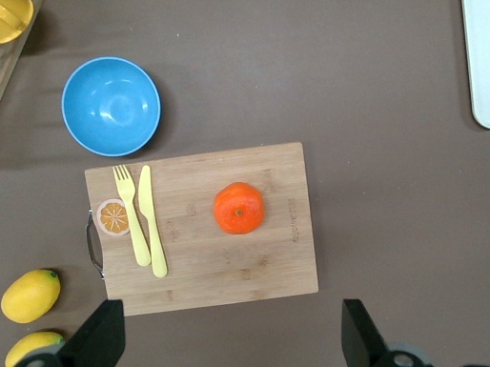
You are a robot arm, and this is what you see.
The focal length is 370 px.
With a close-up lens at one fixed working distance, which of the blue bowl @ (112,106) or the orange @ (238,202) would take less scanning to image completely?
The orange.

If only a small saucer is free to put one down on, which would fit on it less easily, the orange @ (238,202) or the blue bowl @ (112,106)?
The blue bowl.

